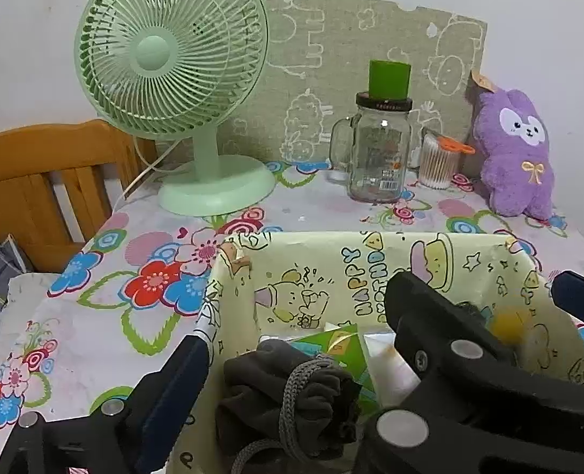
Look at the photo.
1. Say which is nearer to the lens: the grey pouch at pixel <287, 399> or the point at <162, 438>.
The point at <162, 438>.
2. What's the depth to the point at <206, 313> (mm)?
About 142 mm.
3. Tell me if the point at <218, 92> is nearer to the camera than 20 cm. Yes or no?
No.
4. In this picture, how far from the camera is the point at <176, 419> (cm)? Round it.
About 8 cm.
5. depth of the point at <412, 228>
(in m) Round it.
About 0.37 m.
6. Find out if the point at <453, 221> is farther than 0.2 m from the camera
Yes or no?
Yes.
